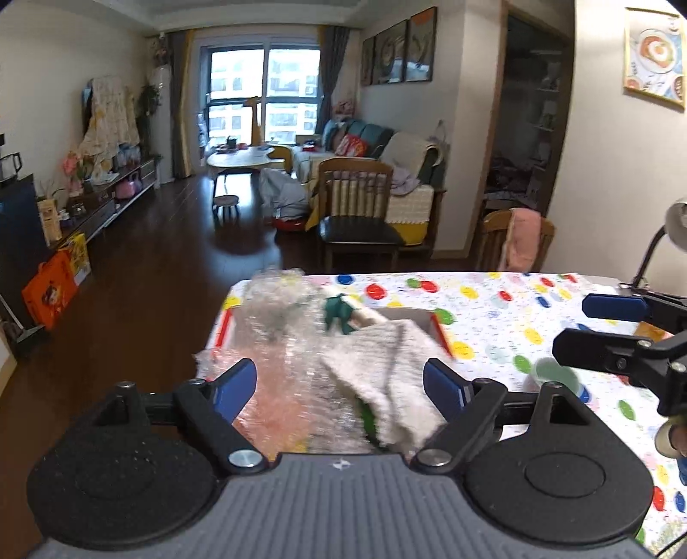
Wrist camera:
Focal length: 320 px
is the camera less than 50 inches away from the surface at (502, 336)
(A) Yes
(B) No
A
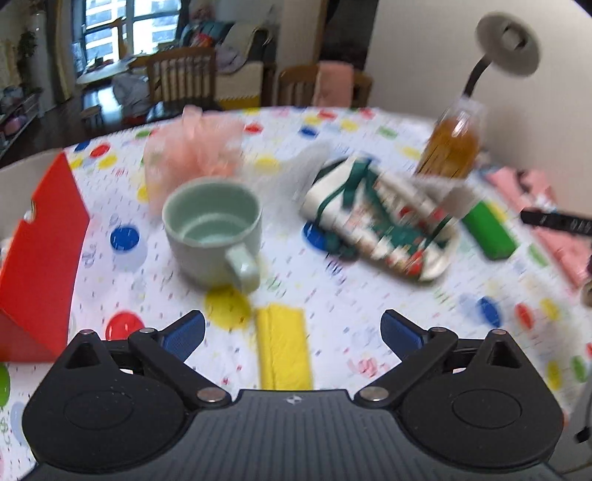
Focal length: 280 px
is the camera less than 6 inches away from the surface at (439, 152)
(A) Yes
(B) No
B
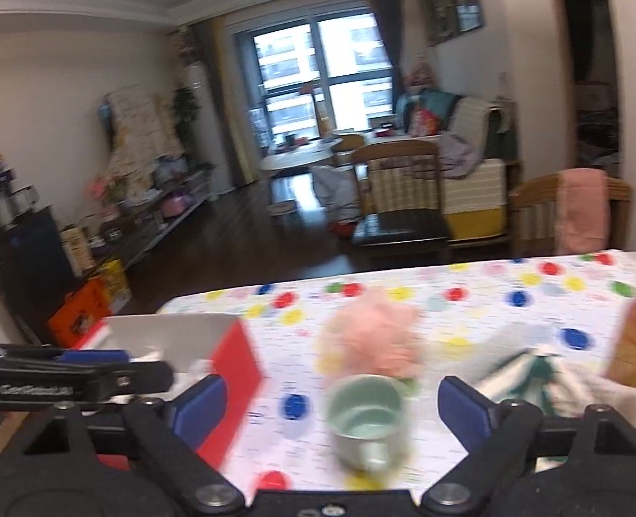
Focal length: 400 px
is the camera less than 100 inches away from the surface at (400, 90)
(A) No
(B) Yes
A
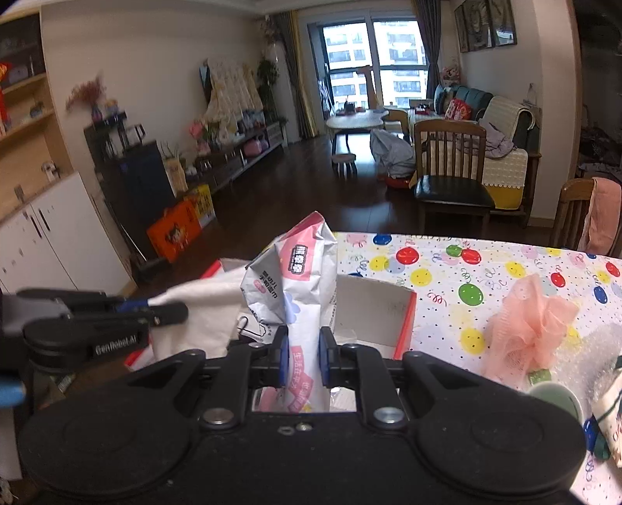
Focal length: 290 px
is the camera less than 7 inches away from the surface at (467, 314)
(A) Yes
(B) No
B
